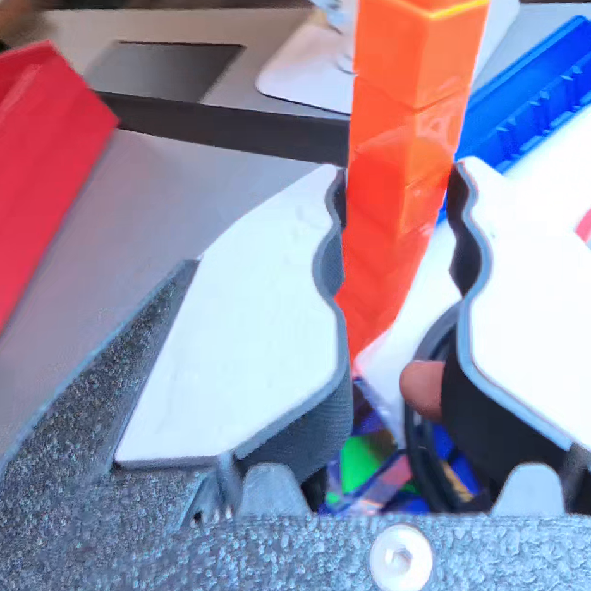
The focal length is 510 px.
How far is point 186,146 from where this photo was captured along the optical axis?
1.681 feet

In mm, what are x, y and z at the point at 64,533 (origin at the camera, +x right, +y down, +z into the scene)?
(-23, 24, 67)

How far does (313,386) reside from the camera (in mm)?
75

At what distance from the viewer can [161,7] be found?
246.3cm

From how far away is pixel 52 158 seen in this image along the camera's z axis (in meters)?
0.52

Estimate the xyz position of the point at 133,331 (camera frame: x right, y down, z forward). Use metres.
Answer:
(-0.024, 0.004, 0.089)

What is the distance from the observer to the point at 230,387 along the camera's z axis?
0.08m

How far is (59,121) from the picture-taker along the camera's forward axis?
20.66 inches

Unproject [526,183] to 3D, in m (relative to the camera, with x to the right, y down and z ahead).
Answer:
(0.113, -0.055, 0.225)

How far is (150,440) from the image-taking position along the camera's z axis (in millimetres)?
74

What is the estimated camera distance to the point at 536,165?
0.23 m

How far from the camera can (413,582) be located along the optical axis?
2.16 inches
